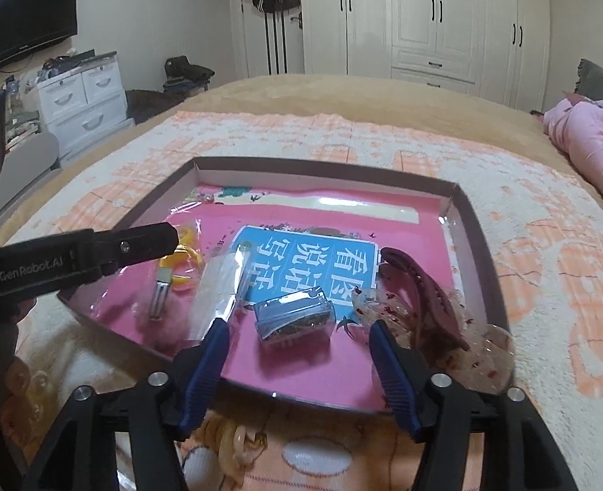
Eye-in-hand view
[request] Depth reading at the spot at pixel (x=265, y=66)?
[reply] ~2.750 m.
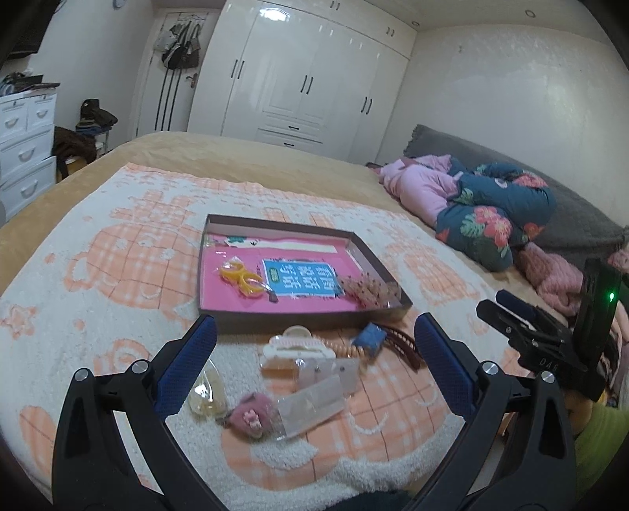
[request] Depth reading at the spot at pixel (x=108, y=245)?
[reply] ~0.281 m.
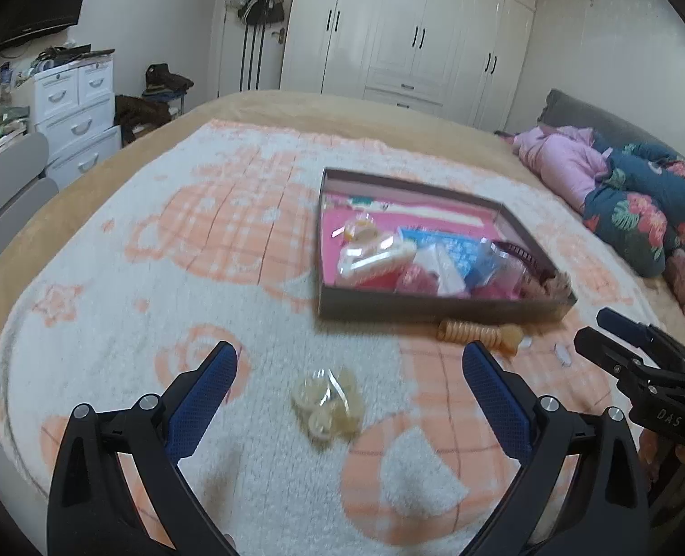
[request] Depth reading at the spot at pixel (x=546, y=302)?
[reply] ~0.232 m.
